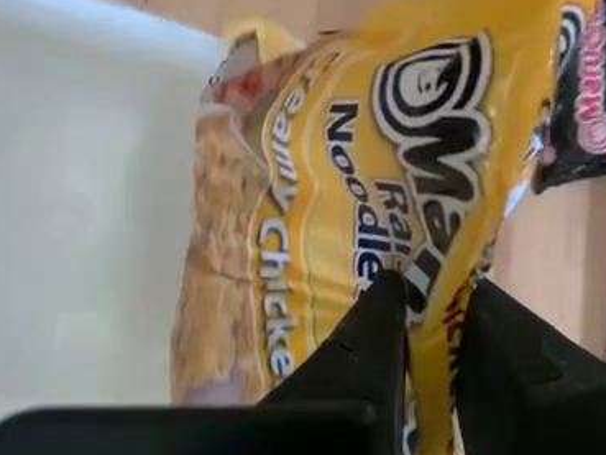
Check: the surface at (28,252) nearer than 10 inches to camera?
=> Yes.
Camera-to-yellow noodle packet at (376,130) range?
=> 4.1 inches.
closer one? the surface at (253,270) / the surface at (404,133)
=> The surface at (404,133).
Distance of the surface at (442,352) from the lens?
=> 3.4 inches.
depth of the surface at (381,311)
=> 3.4 inches.
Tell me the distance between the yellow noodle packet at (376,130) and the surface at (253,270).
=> 1.7 inches.
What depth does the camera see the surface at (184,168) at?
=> 8.6 inches.
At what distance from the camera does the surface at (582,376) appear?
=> 2.4 inches.
